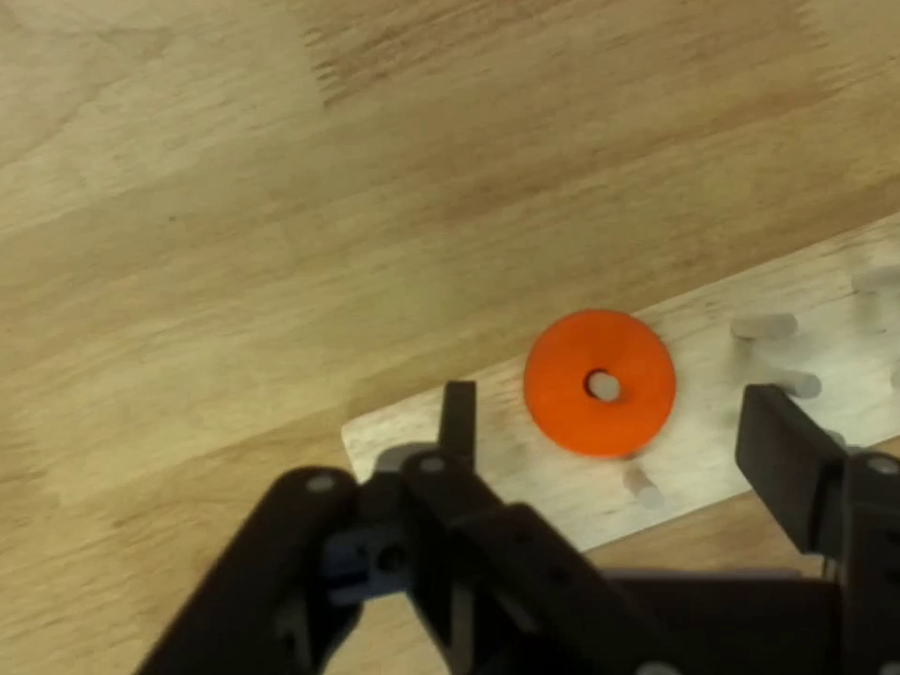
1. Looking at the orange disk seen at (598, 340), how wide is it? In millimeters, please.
I'd put it at 40 millimeters.
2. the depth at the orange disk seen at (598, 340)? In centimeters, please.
Depth: 18.1 centimeters.
